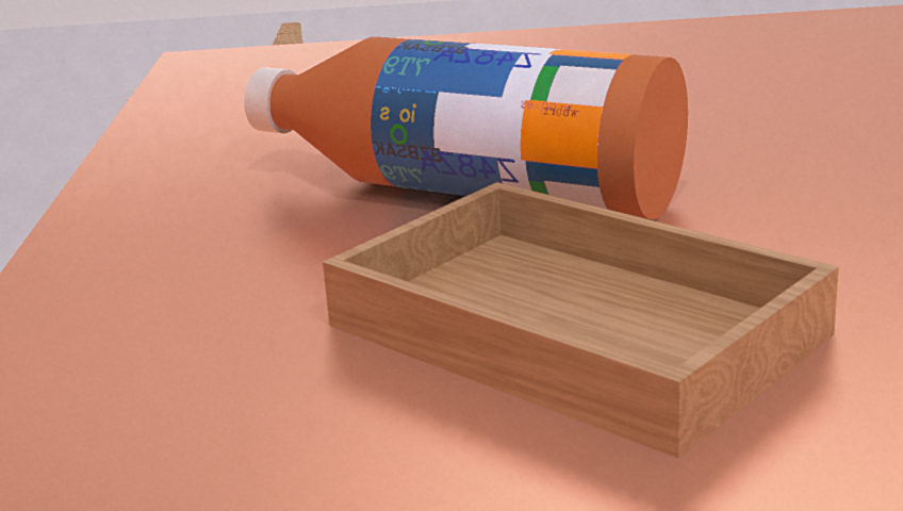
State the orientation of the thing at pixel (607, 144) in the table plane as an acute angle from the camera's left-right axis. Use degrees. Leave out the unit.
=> 28
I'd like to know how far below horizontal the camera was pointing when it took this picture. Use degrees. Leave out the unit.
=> 23
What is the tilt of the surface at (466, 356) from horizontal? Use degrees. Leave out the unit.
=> 90
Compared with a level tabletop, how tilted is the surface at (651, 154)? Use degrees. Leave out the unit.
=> 90
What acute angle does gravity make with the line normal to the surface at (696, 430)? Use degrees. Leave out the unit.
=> 90
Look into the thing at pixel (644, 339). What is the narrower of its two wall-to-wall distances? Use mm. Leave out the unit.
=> 84
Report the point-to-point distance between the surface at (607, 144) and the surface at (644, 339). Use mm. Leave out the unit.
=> 103
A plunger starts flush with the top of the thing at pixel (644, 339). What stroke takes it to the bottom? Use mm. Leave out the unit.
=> 20
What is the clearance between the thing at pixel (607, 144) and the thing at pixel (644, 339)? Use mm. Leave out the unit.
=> 15
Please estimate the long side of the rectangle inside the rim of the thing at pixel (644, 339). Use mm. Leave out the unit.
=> 135
